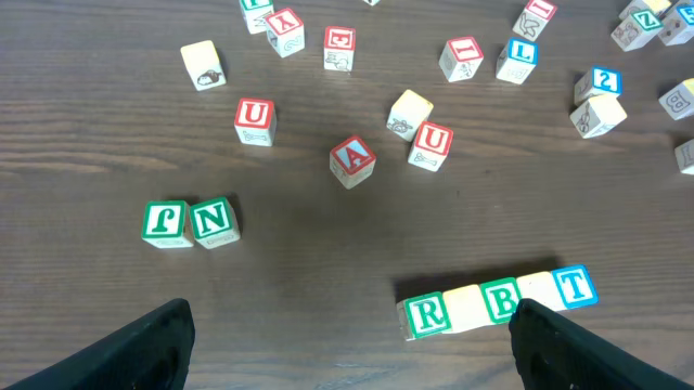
Operator: Between the red-lettered cube at pixel (341, 36) and the green-lettered cube at pixel (213, 217), which lies closer to the gripper fingers?
Robot: the green-lettered cube
